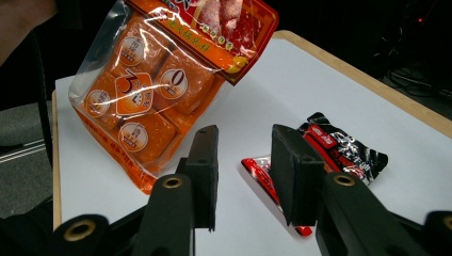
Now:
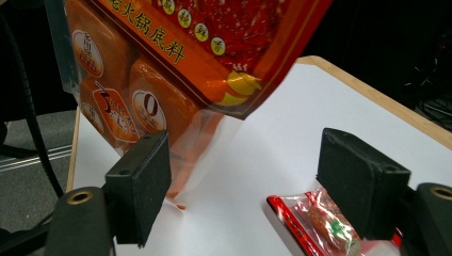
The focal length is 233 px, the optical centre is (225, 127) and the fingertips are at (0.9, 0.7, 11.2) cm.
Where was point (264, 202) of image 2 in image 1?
[239, 164]
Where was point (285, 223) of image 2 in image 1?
[257, 179]
